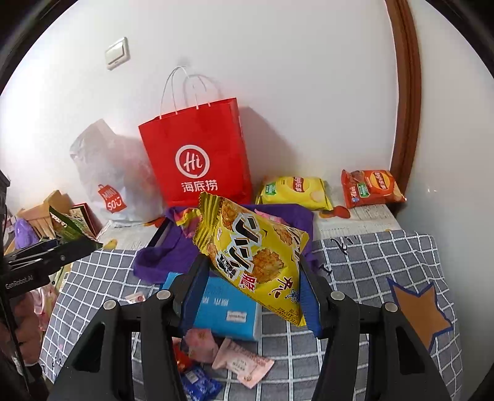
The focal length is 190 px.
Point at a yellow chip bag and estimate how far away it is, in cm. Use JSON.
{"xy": [293, 191], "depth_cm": 46.1}
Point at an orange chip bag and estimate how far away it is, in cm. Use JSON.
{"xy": [370, 188], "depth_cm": 43.8}
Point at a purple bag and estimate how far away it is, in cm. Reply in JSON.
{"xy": [173, 256], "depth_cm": 38.2}
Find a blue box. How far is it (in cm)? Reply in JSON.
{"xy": [228, 308], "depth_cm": 22.5}
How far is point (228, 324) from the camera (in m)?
0.209
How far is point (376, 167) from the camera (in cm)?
48.8
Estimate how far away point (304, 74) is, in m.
0.359
